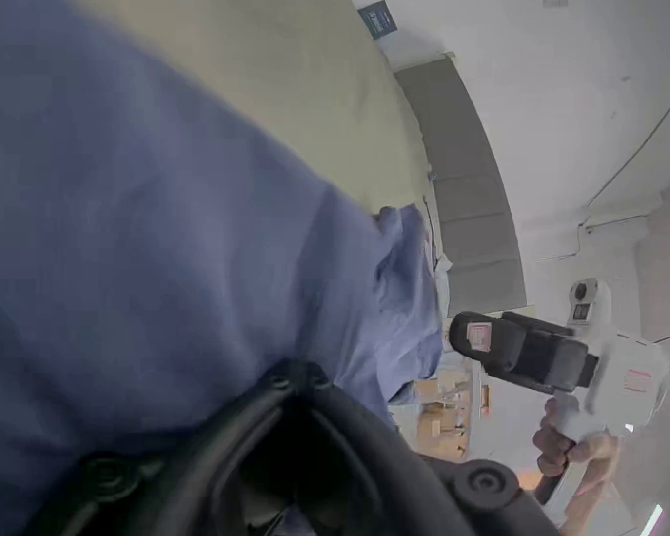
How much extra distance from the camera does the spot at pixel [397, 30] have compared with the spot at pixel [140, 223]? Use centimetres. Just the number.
84.7
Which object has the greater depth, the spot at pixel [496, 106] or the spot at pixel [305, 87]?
spot at pixel [496, 106]
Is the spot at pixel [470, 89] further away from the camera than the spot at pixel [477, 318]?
Yep.
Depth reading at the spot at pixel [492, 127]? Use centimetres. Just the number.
160.1
